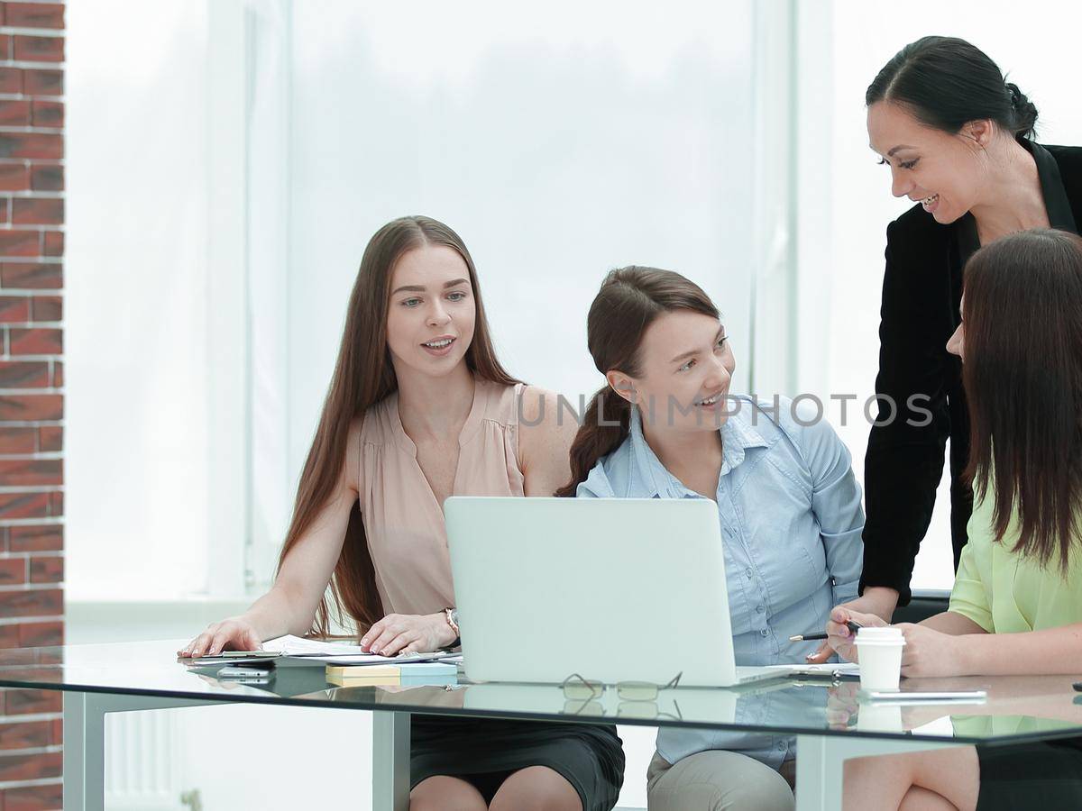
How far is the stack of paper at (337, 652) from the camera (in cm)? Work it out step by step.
Endpoints: (182, 659), (460, 657)
Actual size ≈ 36.9 cm
Size in pixels = √((460 - 182)² + (659 - 657)²) = 278 px
Focal length ≈ 4460 px
Depth = focal length · actual size / size in pixels = 4460 · 36.9 / 278 = 592.0 cm
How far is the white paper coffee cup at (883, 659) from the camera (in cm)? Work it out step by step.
Endpoints: (880, 626), (880, 692)
Actual size ≈ 8.2 cm
Size in pixels = 692 - 626 = 66 px
Depth = focal length · actual size / size in pixels = 4460 · 8.2 / 66 = 554.1 cm
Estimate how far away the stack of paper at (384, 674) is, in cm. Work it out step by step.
Endpoints: (325, 674), (458, 674)
Actual size ≈ 16.9 cm
Size in pixels = 458 - 325 = 133 px
Depth = focal length · actual size / size in pixels = 4460 · 16.9 / 133 = 566.7 cm
